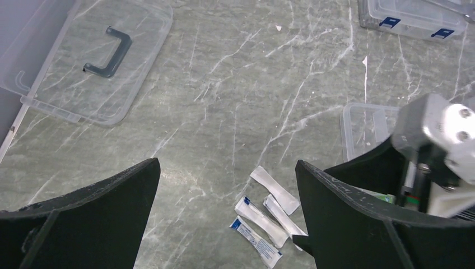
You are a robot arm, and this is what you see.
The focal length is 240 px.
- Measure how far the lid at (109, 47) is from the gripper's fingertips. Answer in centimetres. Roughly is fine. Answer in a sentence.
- That's about 33 cm.
